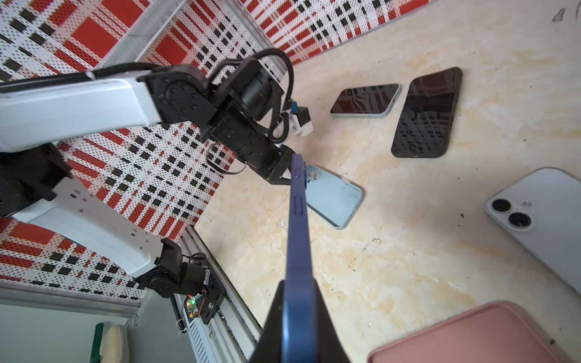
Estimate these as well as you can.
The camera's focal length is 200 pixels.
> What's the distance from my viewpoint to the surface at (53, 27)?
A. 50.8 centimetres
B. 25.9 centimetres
A
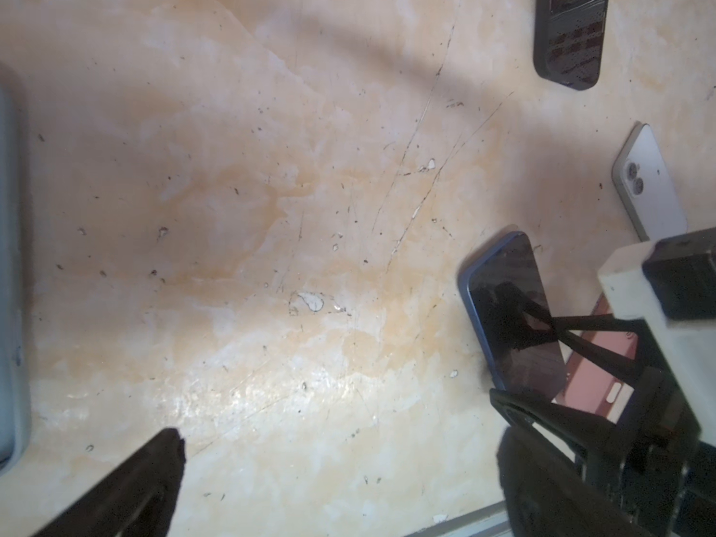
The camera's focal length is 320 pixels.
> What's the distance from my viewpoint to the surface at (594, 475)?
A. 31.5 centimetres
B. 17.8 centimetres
B
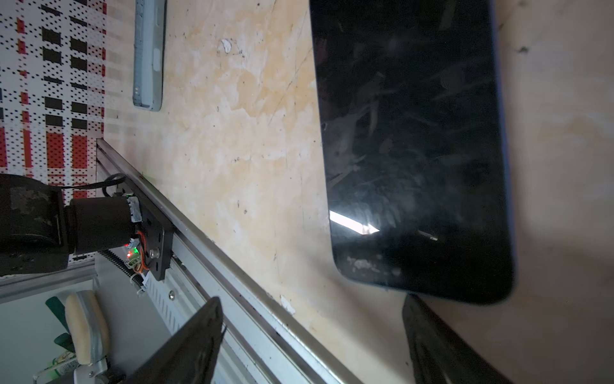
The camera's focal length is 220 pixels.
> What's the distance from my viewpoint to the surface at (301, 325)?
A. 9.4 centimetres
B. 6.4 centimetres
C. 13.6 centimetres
C
